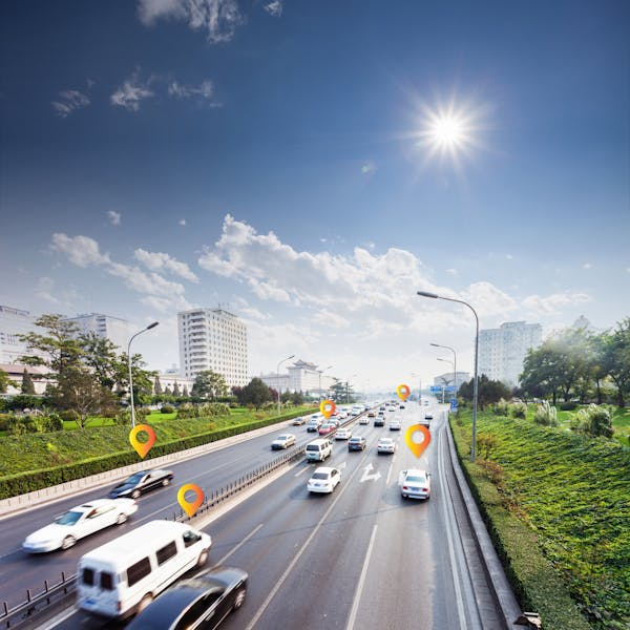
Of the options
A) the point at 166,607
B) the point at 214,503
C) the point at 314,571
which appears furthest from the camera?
the point at 214,503

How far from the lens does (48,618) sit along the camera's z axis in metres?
8.68

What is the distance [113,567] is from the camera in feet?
26.3

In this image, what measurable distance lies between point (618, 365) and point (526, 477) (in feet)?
127

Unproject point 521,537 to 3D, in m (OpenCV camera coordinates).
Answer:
(7.16, 7.71, 10.92)

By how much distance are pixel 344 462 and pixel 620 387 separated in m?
43.9

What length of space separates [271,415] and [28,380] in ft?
154

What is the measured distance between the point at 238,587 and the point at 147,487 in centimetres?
1312

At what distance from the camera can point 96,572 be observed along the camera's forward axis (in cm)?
816

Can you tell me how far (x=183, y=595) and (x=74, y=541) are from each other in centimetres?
891

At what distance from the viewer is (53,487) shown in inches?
755

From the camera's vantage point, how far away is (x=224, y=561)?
1119cm

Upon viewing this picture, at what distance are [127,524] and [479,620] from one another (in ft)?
47.7

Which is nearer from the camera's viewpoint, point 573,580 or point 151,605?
point 151,605

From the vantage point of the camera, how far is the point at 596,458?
16688 millimetres

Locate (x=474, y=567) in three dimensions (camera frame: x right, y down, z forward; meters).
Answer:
(5.44, 8.63, 10.75)

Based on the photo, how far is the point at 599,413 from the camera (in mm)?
20500

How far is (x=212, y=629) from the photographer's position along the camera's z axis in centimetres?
767

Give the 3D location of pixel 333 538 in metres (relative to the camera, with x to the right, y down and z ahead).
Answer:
(0.75, 9.07, 12.78)

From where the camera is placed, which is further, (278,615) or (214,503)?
(214,503)

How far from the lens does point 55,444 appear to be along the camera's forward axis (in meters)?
24.8

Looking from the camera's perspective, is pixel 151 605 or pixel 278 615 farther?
pixel 278 615

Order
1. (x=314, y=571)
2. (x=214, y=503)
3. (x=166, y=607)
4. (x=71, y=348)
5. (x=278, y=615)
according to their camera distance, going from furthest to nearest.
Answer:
(x=71, y=348)
(x=214, y=503)
(x=314, y=571)
(x=278, y=615)
(x=166, y=607)
